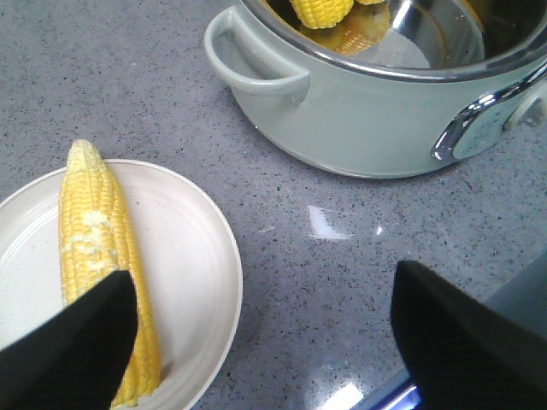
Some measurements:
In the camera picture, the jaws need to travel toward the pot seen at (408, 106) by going up.
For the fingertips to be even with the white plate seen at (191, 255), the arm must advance seventeen centimetres.
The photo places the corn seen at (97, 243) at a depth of twenty-seven centimetres.
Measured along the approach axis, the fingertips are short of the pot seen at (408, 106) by fifteen centimetres.
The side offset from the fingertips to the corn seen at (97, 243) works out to ten centimetres to the left.
